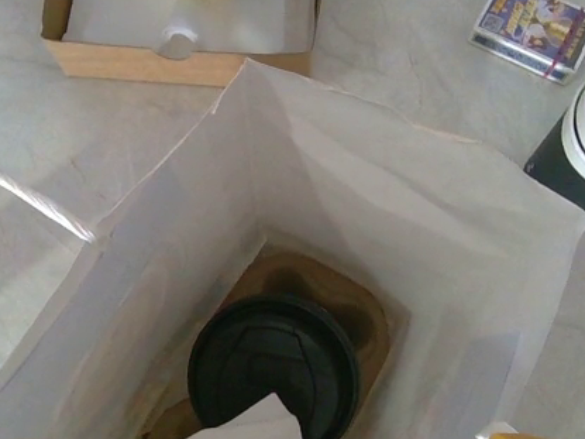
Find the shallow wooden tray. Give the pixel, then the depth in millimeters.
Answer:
[175,61], 436 millimeters

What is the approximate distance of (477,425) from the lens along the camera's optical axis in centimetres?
16.2

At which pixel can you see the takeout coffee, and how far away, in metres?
(274, 374), 0.266 metres

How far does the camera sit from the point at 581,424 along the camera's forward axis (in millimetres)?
399

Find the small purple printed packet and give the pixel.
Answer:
(534,16)

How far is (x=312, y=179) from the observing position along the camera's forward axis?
0.771 ft

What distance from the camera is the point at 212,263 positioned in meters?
0.30

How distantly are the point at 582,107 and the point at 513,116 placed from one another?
0.422 feet

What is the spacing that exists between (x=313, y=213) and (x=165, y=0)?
285 millimetres

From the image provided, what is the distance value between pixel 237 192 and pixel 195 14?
0.26m

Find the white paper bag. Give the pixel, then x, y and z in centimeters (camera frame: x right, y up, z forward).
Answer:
(429, 244), at (5.7, -1.1, 23.7)

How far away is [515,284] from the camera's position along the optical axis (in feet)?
0.61

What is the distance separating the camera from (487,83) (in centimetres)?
47.9

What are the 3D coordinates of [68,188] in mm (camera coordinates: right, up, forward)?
(-184, 26, 444)

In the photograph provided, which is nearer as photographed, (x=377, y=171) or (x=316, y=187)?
(x=377, y=171)

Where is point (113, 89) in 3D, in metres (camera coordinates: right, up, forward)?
(-0.153, 0.111, 0.472)

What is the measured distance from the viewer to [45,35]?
1.398 feet

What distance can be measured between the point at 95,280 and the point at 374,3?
0.41m

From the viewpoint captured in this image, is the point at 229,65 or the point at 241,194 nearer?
the point at 241,194

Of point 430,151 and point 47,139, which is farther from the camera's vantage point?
point 47,139

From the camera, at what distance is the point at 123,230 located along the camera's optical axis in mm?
169
